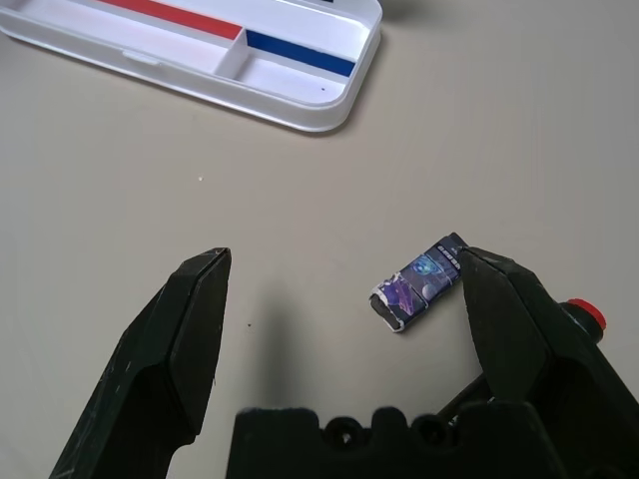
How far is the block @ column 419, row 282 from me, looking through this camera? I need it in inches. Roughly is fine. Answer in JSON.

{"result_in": 6}

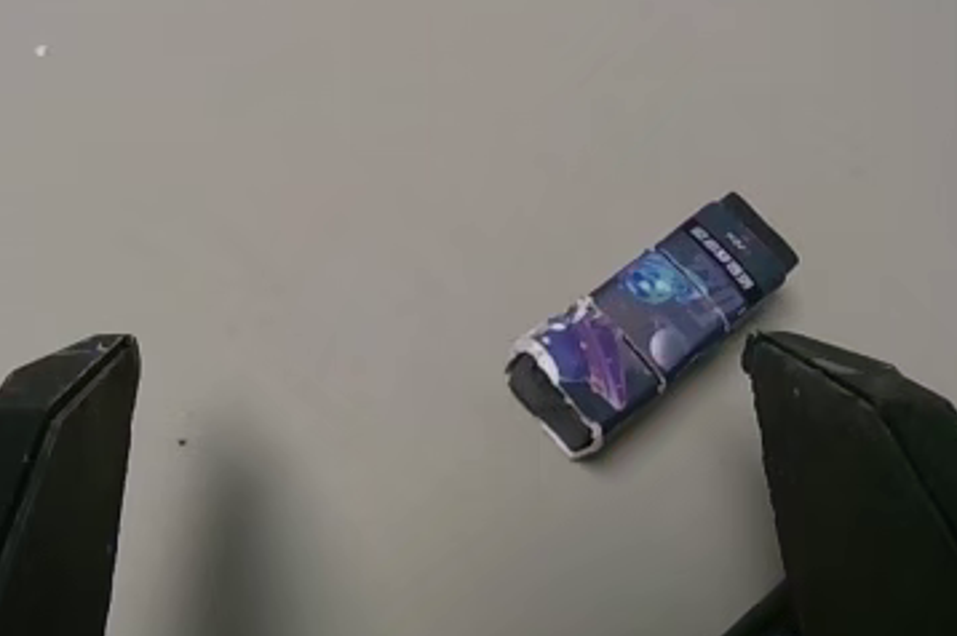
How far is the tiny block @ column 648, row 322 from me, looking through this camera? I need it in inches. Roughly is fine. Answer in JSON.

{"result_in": 6}

